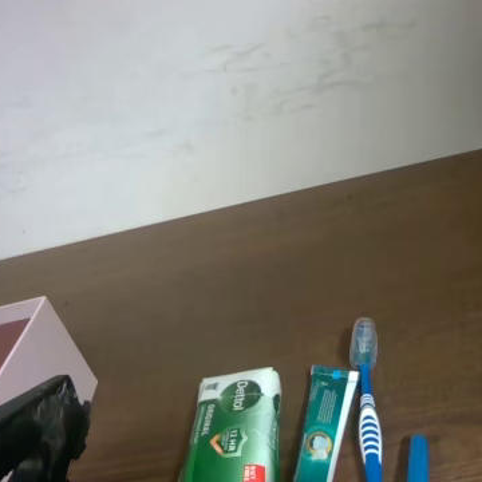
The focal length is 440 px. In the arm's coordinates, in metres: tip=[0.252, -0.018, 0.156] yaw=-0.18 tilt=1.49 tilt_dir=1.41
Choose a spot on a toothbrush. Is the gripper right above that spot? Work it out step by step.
Toothbrush: pixel (363, 346)
Where the gripper would land: below the image
Error right in the image ≈ 0.024 m
Error up in the image ≈ 0.167 m
Image right, in the arm's axes = (cos(yaw), sin(yaw)) = (cos(-0.18), sin(-0.18)) = (0.984, -0.179)
Image up, in the arm's axes = (-sin(yaw), cos(yaw)) = (0.179, 0.984)
Move = error right × image right + error up × image up = 0.024 × (0.984, -0.179) + 0.167 × (0.179, 0.984) = (0.054, 0.160) m
Target = tip + move = (0.252, -0.018) + (0.054, 0.160) = (0.306, 0.142) m
Length of the move = √(0.054² + 0.160²) = 0.169 m
Lined up (within 0.02 m)? 0.169 ≥ 0.02, so no
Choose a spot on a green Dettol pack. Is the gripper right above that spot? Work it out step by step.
Green Dettol pack: pixel (232, 455)
Where the gripper would land: below the image
Error right in the image ≈ -0.059 m
Error up in the image ≈ 0.085 m
Image right, in the arm's axes = (cos(yaw), sin(yaw)) = (cos(-0.18), sin(-0.18)) = (0.984, -0.179)
Image up, in the arm's axes = (-sin(yaw), cos(yaw)) = (0.179, 0.984)
Move = error right × image right + error up × image up = -0.059 × (0.984, -0.179) + 0.085 × (0.179, 0.984) = (-0.043, 0.094) m
Target = tip + move = (0.252, -0.018) + (-0.043, 0.094) = (0.209, 0.076) m
Length of the move = √((-0.043)² + 0.094²) = 0.103 m
Lined up (within 0.02 m)? 0.103 ≥ 0.02, so no
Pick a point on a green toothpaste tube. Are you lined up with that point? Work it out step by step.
Green toothpaste tube: pixel (331, 390)
Where the gripper would land: below the image
Error right in the image ≈ -0.002 m
Error up in the image ≈ 0.138 m
Image right, in the arm's axes = (cos(yaw), sin(yaw)) = (cos(-0.18), sin(-0.18)) = (0.984, -0.179)
Image up, in the arm's axes = (-sin(yaw), cos(yaw)) = (0.179, 0.984)
Move = error right × image right + error up × image up = -0.002 × (0.984, -0.179) + 0.138 × (0.179, 0.984) = (0.023, 0.136) m
Target = tip + move = (0.252, -0.018) + (0.023, 0.136) = (0.275, 0.118) m
Length of the move = √(0.023² + 0.136²) = 0.138 m
Lined up (within 0.02 m)? 0.138 ≥ 0.02, so no
